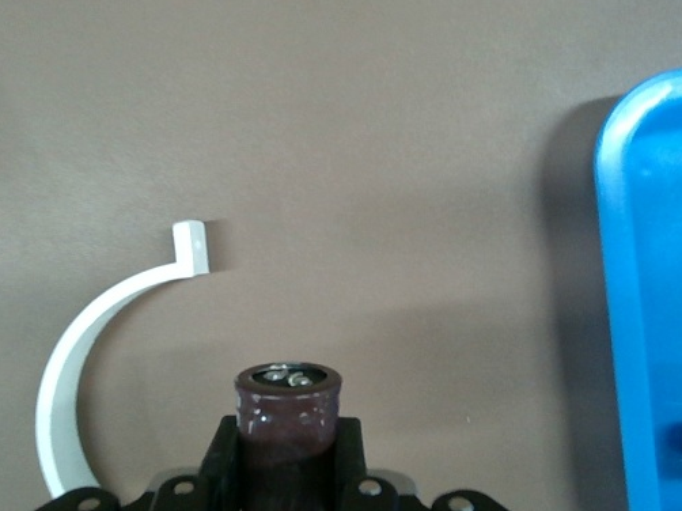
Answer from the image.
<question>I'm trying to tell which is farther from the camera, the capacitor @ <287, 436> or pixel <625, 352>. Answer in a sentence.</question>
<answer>Between the capacitor @ <287, 436> and pixel <625, 352>, the one lying at greater depth is pixel <625, 352>.</answer>
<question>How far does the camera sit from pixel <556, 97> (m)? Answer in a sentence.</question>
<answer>Pixel <556, 97> sits 0.253 m from the camera.</answer>
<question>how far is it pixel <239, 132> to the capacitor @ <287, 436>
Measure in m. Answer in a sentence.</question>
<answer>Going straight from pixel <239, 132> to the capacitor @ <287, 436> covers 0.161 m.</answer>
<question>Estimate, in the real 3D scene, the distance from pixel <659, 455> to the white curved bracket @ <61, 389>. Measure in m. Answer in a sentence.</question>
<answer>A string stretched from pixel <659, 455> to the white curved bracket @ <61, 389> would measure 0.297 m.</answer>
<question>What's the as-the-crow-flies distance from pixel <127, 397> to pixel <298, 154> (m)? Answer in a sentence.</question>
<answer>The real-world distance between pixel <127, 397> and pixel <298, 154> is approximately 0.150 m.</answer>
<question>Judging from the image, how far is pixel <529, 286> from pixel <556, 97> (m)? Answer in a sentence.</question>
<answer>From pixel <529, 286> to pixel <556, 97> it is 0.091 m.</answer>
